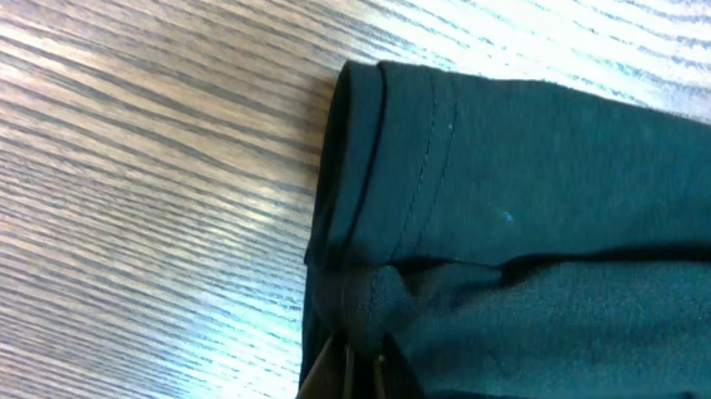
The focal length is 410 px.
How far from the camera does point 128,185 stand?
14.4 centimetres

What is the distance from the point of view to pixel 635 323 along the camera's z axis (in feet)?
0.45

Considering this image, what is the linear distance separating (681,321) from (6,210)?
239 mm

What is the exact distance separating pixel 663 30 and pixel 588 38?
0.03 meters

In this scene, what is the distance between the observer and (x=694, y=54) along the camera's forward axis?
14.5cm

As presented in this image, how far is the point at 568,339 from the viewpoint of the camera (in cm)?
13.5

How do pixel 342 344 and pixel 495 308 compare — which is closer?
pixel 342 344

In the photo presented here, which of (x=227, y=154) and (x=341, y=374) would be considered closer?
(x=341, y=374)

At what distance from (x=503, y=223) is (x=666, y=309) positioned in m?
0.07

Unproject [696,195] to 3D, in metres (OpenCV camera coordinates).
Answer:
(0.122, -0.002, 0.141)

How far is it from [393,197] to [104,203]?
0.10m

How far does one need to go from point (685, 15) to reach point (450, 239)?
0.383ft

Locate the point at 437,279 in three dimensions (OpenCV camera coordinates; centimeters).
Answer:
(2.8, 2.7, 13.6)

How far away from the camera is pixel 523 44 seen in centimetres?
14.2

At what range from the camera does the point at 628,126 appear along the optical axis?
13.5 cm

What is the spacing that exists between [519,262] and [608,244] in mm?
33

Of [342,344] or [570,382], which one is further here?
[570,382]

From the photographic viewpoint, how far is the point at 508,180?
5.27 inches

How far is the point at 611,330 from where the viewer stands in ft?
0.45

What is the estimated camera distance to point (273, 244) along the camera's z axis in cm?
14.9

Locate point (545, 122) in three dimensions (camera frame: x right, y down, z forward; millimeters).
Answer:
(62, -25, 132)
